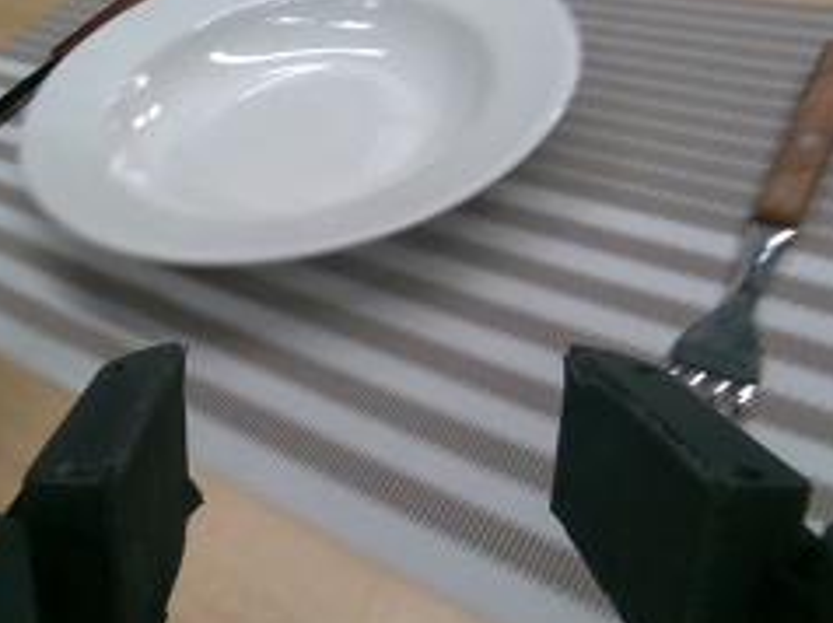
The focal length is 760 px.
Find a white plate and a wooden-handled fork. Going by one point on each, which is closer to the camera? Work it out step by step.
White plate: at (302, 89), depth: about 33.2 cm
Wooden-handled fork: at (775, 239), depth: about 23.6 cm
Depths: 23.6 < 33.2
Closer: wooden-handled fork
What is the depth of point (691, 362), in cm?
21.4
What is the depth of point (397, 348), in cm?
23.9
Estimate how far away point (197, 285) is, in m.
0.274
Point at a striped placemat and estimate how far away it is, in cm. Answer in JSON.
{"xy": [442, 344], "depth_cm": 23.6}
